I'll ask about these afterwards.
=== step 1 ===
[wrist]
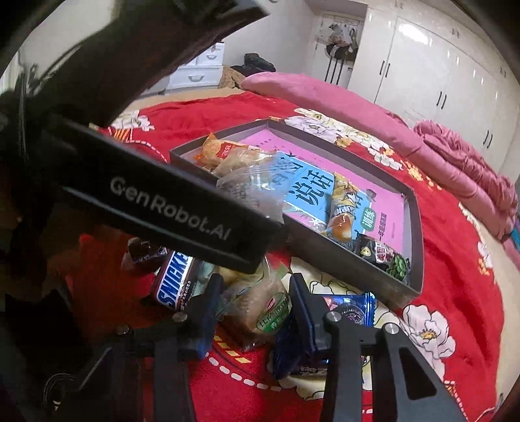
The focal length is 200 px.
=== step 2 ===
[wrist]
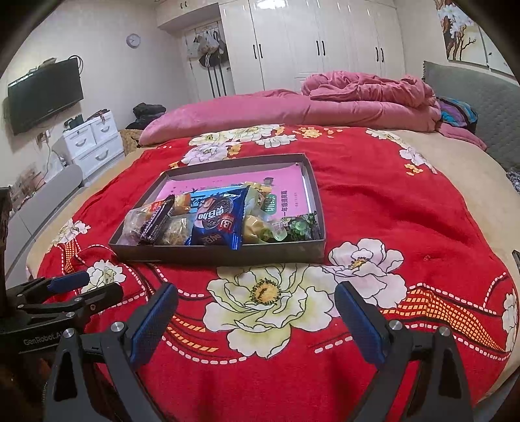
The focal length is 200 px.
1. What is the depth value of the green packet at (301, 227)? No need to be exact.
Approx. 22 centimetres
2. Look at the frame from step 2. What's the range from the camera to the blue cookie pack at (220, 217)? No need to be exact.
Approx. 21 centimetres
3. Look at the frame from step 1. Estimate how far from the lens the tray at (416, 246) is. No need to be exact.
Approx. 18 centimetres
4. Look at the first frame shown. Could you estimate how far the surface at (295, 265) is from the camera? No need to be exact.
Approx. 17 centimetres
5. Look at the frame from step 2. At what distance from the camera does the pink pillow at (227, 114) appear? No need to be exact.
Approx. 67 centimetres
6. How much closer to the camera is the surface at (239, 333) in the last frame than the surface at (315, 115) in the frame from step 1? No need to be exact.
38 centimetres
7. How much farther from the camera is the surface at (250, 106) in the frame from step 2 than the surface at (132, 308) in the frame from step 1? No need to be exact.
56 centimetres
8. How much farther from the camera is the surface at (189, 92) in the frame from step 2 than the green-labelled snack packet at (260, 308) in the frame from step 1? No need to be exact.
265 centimetres
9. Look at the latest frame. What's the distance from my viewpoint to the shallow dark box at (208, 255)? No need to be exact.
Approx. 22 centimetres
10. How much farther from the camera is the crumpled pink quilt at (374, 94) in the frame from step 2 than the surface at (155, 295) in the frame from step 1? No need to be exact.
50 centimetres
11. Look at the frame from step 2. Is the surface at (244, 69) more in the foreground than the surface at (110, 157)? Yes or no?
No
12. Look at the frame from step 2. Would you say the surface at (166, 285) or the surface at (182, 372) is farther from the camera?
The surface at (182, 372)
